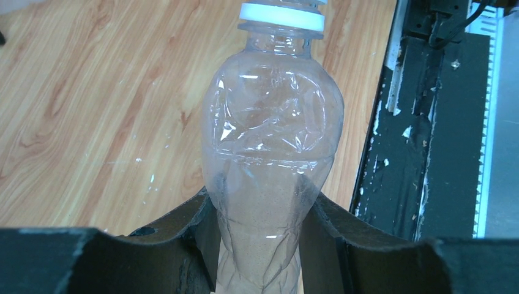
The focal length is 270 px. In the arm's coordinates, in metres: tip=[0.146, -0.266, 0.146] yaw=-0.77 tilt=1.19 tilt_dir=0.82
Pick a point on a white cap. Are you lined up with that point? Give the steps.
White cap: at (285, 16)
Going straight down, the gripper lands at: (261, 180)
Offset right in the picture ≈ 0.012 m
Offset up in the picture ≈ 0.045 m
Picture right, in the arm's axes = (cos(yaw), sin(yaw)) = (cos(-0.77), sin(-0.77)) = (0.718, -0.696)
Picture up, in the arm's axes = (-sin(yaw), cos(yaw)) = (0.696, 0.718)
Move = offset right * picture right + offset up * picture up = 0.012 * (0.718, -0.696) + 0.045 * (0.696, 0.718) = (0.040, 0.024) m
Target = tip + move = (0.146, -0.266) + (0.040, 0.024) = (0.186, -0.242) m
Distance to move = sqrt(0.040^2 + 0.024^2) = 0.047 m
Lined up (within 0.02 m)? 0.047 >= 0.02, so no
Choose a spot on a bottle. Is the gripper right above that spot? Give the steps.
Bottle: at (273, 114)
Going straight down, the gripper lands at: (261, 180)
Offset right in the picture ≈ 0.008 m
Offset up in the picture ≈ 0.013 m
Picture right, in the arm's axes = (cos(yaw), sin(yaw)) = (cos(-0.77), sin(-0.77)) = (0.718, -0.696)
Picture up, in the arm's axes = (-sin(yaw), cos(yaw)) = (0.696, 0.718)
Move = offset right * picture right + offset up * picture up = 0.008 * (0.718, -0.696) + 0.013 * (0.696, 0.718) = (0.015, 0.004) m
Target = tip + move = (0.146, -0.266) + (0.015, 0.004) = (0.161, -0.262) m
Distance to move = sqrt(0.015^2 + 0.004^2) = 0.016 m
Lined up (within 0.02 m)? 0.016 < 0.02, so yes
